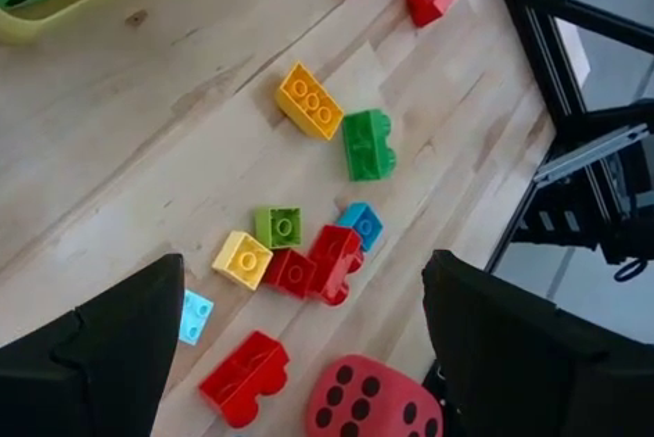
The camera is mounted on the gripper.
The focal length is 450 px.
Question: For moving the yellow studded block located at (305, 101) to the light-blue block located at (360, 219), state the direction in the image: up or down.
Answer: Down.

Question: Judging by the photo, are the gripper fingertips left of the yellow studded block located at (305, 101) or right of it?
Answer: Left.

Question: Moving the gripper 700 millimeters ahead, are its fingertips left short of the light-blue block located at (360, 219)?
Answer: No.

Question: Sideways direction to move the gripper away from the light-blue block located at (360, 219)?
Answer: Left.

